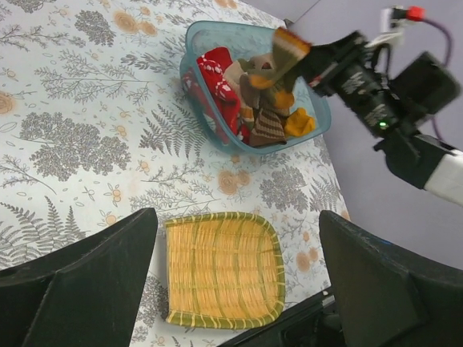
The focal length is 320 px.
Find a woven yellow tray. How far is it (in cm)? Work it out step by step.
Pixel: (225, 262)
Edge pixels: (224, 212), (226, 328)
Size in the image = √((226 - 224)² + (328 - 212)²) = 116 px
True size ≈ 15.8 cm
Depth = focal length × true size / size in the image = 320 × 15.8 / 116 = 43.6 cm
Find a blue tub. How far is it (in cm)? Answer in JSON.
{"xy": [247, 42], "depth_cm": 65.8}
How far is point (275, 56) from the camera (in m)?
0.489
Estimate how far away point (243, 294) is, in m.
0.478
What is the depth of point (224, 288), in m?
0.461
